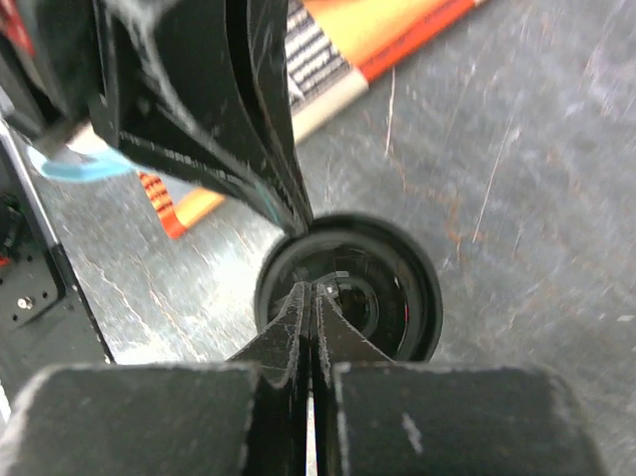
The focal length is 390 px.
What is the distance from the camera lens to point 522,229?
267 mm

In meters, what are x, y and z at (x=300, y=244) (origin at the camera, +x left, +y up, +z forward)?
(0.008, -0.003, 0.174)

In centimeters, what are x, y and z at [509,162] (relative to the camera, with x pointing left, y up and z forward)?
(-13.4, 5.3, 27.3)

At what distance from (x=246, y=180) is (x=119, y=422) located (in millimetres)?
111

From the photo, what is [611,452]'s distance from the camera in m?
0.242

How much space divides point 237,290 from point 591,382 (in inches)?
10.01

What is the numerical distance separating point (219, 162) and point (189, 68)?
0.061m

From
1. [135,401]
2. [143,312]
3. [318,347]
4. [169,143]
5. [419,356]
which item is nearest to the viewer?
[135,401]

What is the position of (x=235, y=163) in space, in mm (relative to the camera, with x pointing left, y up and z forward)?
(25, 23, 122)

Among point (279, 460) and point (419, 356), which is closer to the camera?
point (279, 460)

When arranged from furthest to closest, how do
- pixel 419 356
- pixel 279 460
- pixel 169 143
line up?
pixel 419 356 → pixel 169 143 → pixel 279 460

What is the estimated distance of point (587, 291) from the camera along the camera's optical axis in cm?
25.3

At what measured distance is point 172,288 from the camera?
0.333m

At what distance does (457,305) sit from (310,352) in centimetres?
20.9

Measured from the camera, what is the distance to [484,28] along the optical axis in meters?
0.286

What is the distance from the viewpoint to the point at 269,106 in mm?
122

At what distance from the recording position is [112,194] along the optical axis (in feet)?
1.175

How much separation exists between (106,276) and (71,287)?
0.130ft

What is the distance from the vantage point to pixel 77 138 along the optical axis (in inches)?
5.26

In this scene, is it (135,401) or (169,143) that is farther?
(169,143)

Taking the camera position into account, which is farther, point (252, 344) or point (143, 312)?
point (143, 312)

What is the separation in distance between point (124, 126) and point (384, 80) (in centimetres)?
22.6

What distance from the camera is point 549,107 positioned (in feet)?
0.884
